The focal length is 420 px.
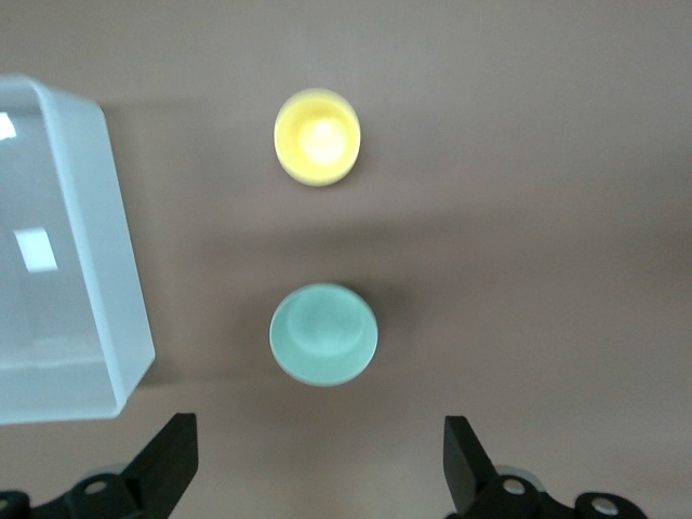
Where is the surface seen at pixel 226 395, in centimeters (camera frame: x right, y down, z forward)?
(-15.9, 16.9, 54.0)

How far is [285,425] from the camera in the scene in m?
0.55

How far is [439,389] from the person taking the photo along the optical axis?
1.771 ft

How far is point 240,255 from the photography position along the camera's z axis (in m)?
0.49

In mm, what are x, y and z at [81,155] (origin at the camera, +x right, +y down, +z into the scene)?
(-255, -104, 395)

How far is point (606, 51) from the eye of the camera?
428 millimetres

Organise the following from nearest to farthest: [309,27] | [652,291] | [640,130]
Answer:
[309,27] < [640,130] < [652,291]

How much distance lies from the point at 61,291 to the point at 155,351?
0.13 meters

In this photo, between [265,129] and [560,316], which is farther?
[560,316]

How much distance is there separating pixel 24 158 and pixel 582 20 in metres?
0.60

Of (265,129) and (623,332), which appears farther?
(623,332)

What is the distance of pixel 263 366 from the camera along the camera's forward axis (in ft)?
1.74

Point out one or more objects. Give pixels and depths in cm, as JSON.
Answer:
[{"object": "bowl", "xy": [324, 336], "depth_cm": 51.7}]

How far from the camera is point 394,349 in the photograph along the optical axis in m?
0.52

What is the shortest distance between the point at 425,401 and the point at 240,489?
28.9 cm

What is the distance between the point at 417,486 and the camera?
58.4 cm

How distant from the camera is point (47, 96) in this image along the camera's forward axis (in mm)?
350

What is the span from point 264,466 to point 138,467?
1.680 feet
